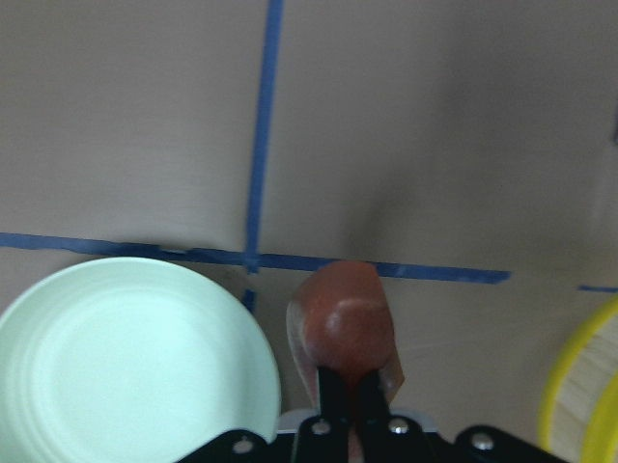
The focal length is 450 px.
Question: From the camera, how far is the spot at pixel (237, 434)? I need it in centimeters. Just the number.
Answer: 11.0

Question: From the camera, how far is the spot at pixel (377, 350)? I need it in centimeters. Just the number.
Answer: 16.8

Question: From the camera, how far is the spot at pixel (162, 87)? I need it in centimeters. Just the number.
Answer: 31.5

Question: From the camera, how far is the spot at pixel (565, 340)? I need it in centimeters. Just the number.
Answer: 38.0

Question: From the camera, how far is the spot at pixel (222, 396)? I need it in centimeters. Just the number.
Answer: 33.4

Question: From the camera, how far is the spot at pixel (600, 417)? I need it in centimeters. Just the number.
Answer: 30.5

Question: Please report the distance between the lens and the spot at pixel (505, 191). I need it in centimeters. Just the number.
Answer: 36.0

